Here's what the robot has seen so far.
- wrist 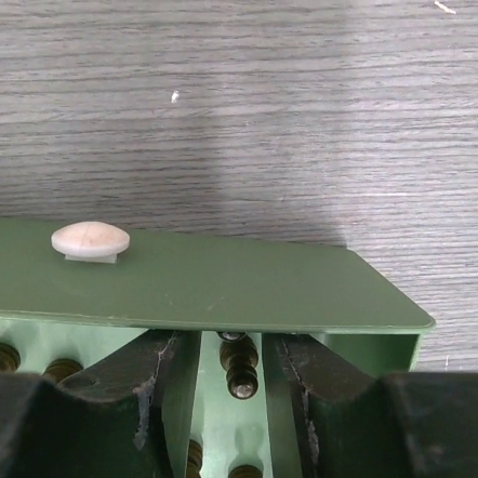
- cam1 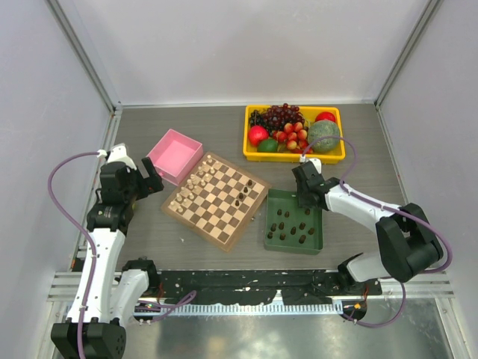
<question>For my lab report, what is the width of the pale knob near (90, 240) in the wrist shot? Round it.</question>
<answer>Looks like 1cm.</answer>
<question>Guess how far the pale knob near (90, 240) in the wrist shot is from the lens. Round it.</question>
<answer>The depth is 11cm.</answer>
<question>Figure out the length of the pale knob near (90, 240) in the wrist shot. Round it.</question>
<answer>Approximately 2cm.</answer>
